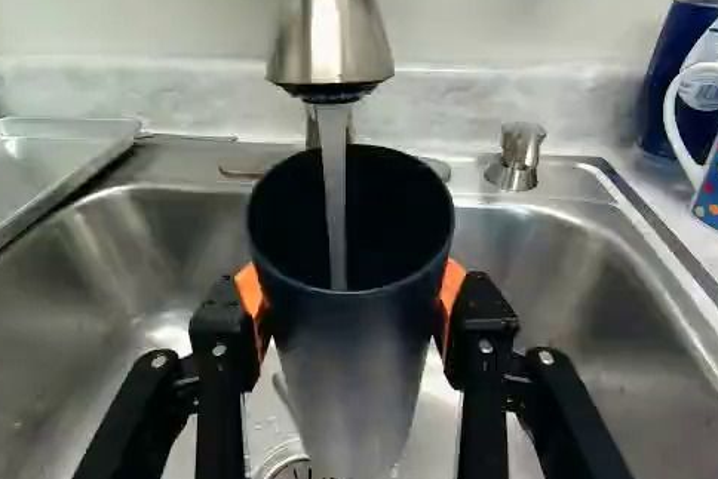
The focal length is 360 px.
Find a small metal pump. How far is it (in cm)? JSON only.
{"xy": [515, 154], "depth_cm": 35.2}
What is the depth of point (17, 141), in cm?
47.6
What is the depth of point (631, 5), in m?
0.37
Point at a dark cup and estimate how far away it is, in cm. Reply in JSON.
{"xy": [358, 346], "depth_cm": 10.6}
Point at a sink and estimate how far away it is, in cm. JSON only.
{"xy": [54, 338], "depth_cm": 34.7}
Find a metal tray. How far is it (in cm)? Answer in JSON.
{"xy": [9, 174], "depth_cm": 41.7}
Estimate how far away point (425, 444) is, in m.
0.36
